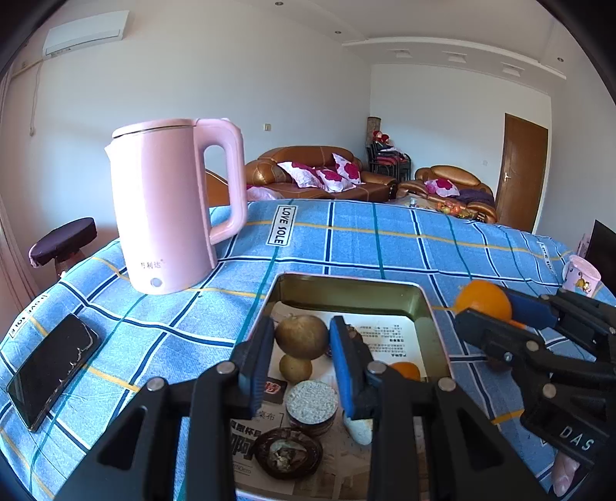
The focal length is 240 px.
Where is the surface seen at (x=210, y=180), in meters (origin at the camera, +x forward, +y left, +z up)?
(1.037, 0.445, 0.406)

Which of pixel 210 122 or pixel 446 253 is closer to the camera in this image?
pixel 210 122

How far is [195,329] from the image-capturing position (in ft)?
0.712

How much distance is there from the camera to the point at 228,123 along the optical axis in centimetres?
24.0

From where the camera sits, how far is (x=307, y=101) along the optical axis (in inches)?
103.79

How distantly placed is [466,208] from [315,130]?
2.330 m

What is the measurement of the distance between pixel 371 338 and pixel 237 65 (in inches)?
108.59

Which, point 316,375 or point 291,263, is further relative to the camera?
point 291,263

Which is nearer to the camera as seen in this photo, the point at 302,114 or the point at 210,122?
the point at 210,122

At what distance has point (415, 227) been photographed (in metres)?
0.375

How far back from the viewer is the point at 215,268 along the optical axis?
0.328 meters

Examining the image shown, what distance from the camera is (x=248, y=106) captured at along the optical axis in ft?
6.893

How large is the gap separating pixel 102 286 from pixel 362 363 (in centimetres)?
34.6

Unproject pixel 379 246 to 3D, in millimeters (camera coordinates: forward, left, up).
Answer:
(349, -121, 26)

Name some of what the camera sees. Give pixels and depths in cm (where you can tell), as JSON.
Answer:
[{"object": "smaller brown fruit", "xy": [296, 367], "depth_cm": 16.3}, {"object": "black phone", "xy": [51, 369]}, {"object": "pink cup", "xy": [579, 276]}, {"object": "glitter-topped jar", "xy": [311, 403], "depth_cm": 12.9}, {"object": "rectangular metal tin", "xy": [347, 288], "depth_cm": 23.5}, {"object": "orange", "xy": [408, 369], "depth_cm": 14.6}]

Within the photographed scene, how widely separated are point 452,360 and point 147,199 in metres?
0.366

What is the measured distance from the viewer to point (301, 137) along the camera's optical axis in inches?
110.71

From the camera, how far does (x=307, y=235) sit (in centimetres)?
36.4
